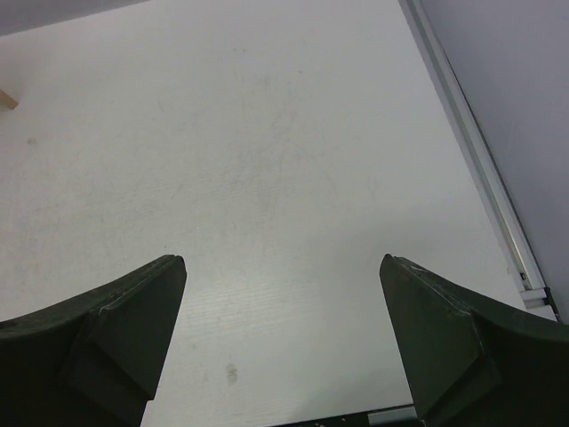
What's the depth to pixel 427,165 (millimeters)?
~448mm
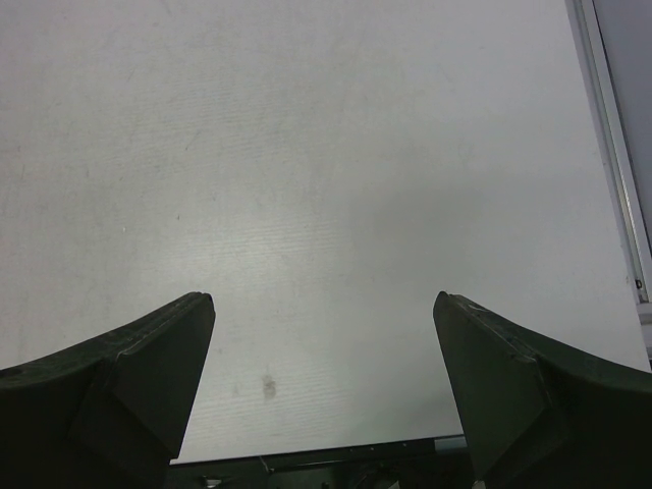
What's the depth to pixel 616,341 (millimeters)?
~344mm
